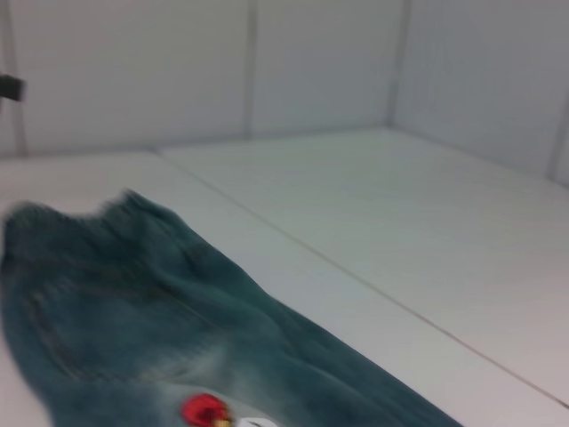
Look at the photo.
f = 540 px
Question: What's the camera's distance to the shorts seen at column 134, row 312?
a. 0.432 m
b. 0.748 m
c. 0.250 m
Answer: a.

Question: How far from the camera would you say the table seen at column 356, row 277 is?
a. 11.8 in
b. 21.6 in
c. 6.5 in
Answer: b.

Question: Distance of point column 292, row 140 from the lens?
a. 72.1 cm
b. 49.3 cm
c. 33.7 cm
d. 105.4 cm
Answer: d.

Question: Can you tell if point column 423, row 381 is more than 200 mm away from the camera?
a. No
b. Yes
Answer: b.

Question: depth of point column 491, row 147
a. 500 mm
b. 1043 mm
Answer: b.

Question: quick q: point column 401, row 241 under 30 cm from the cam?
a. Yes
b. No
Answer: b.

